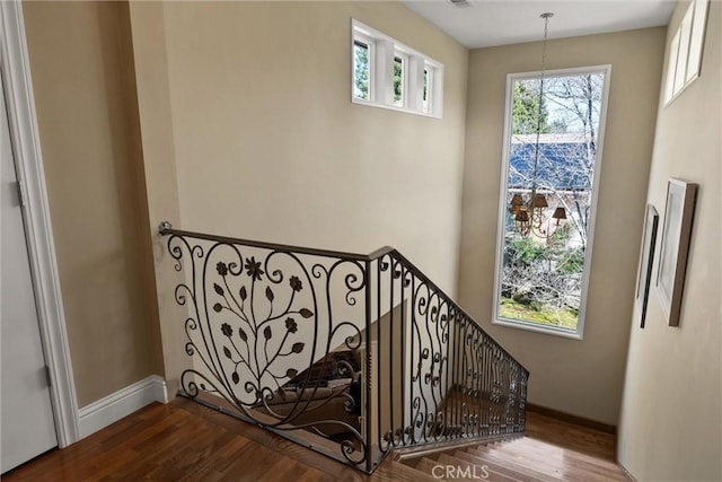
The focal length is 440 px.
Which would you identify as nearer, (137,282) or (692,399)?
(692,399)

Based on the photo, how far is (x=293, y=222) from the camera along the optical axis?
10.6 ft

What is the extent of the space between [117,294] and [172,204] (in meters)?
0.52

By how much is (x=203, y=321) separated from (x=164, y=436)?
67 cm

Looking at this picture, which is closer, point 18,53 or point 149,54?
point 18,53

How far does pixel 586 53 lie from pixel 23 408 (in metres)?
6.23

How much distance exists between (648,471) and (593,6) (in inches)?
164

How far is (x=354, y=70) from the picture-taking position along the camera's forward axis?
12.5 feet

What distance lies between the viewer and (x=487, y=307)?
6.56 meters

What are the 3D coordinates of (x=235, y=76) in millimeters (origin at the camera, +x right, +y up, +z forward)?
(-752, 985, 2654)

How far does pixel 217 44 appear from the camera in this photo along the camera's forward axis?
2.52 metres

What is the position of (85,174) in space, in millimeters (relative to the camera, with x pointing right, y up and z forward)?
(-1256, 303, 2021)

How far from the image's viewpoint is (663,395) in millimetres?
2516

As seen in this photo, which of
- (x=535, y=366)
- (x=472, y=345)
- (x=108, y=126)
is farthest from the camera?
(x=535, y=366)

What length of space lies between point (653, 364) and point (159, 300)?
3.16 metres

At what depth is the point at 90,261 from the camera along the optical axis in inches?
82.0

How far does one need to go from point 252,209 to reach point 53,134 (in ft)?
3.84

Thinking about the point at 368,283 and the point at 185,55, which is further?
the point at 185,55

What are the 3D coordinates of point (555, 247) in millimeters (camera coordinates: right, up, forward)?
(2642, -92, 6027)

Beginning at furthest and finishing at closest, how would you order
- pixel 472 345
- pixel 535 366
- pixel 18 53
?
pixel 535 366 → pixel 472 345 → pixel 18 53

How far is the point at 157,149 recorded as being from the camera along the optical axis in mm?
2215

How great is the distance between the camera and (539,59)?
5.67m

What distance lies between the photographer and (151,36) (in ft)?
6.98
